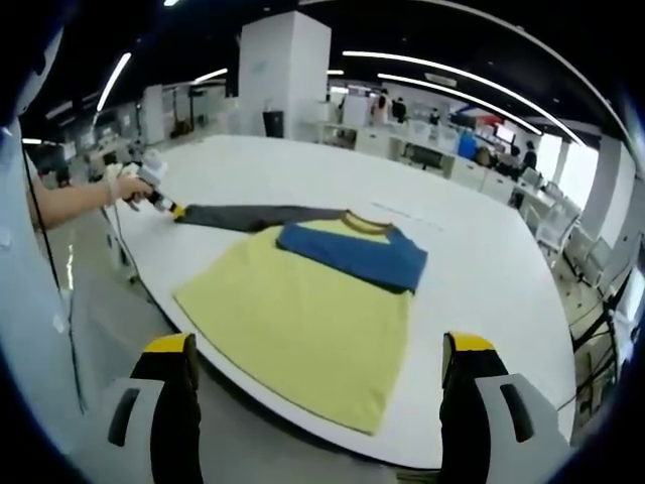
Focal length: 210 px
Along the camera's viewing axis, the white table seen at (x=485, y=252) is 46.8 centimeters out.
Relative to the camera, the long-sleeved shirt seen at (x=302, y=313) sits at a depth of 31.1 centimeters.
How much farther point (x=471, y=94) is than point (x=395, y=342) from the camera: 396.3 centimeters.
The distance of the white table seen at (x=485, y=252) from the long-sleeved shirt seen at (x=302, y=313) is about 52.4 centimeters.
From where the picture was taken, point (x=350, y=241) is about 46.0 centimeters away.
Taking depth into account, point (x=328, y=217) and point (x=350, y=241) are 10.7 centimeters apart.
